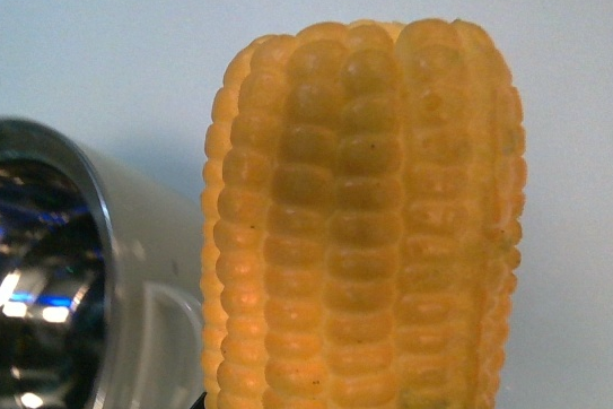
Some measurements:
**Question:** Which way should the pot at column 36, row 334 slide to reach the farther side edge of the photo, left or right?
**Answer:** Right.

**Question:** Sorting detections by x descending, would the pot at column 36, row 334 come after or before an object sitting exactly at the image centre?
**Answer:** After.

